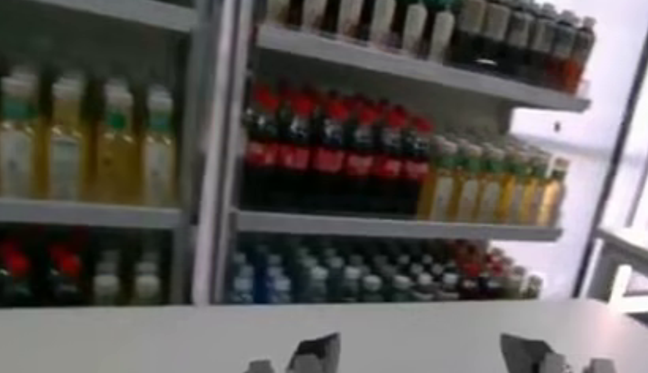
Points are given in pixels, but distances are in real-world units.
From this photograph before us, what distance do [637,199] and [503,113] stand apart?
3.840 ft

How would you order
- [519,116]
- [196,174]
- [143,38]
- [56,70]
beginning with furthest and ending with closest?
[519,116] → [143,38] → [56,70] → [196,174]

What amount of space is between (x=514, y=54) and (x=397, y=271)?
0.60 metres

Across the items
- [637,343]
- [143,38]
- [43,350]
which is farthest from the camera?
[143,38]

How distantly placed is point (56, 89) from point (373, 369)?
754mm

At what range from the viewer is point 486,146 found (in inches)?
50.86

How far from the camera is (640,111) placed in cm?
218.1

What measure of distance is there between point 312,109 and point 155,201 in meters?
0.35

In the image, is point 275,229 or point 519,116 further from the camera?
point 519,116

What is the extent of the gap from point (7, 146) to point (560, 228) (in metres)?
1.25

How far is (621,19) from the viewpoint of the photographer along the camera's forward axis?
2.00 meters

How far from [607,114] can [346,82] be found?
133.8 centimetres

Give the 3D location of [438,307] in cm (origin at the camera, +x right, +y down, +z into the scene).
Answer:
(14.0, 14.6, 61.2)

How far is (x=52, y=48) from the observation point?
1214mm

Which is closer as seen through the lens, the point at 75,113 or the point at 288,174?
the point at 75,113

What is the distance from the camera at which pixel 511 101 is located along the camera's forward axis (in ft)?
5.28

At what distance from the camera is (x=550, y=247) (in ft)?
7.22

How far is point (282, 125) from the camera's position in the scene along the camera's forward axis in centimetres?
108.0

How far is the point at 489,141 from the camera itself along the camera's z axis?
1.36 m

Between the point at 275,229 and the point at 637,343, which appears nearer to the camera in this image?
the point at 637,343

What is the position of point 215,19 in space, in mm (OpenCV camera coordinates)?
(-171, -269, 897)

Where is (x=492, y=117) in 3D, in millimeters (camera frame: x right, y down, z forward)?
(548, -223, 1651)

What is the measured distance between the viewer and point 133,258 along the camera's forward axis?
116.2cm
